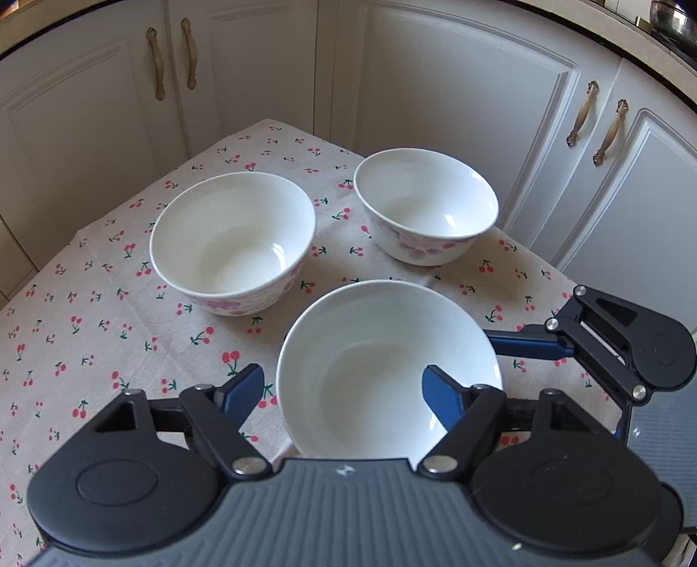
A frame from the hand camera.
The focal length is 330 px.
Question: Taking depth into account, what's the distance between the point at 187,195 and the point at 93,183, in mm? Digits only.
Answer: 390

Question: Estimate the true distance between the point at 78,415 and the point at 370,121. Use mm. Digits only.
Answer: 774

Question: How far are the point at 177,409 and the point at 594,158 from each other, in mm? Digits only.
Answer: 646

